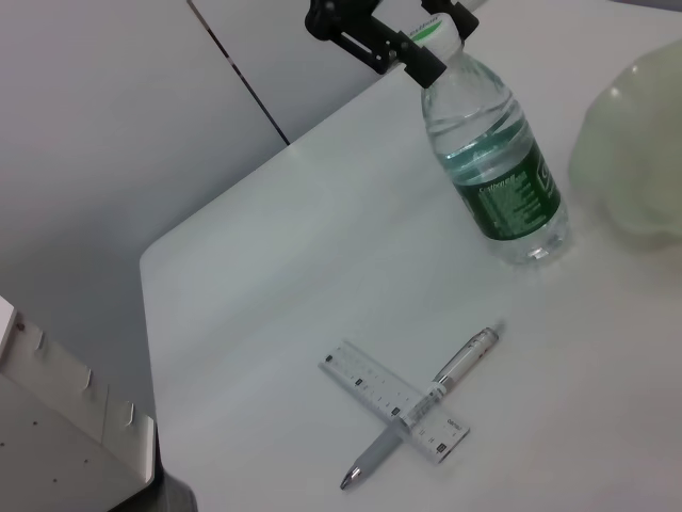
How long is the bottle at its longest point?
Answer:
about 6.7 inches
For my lab report, what is the width of the bottle?
Answer:
about 2.3 inches
To pick up the white cap, how wide is it across?
Answer:
about 0.8 inches
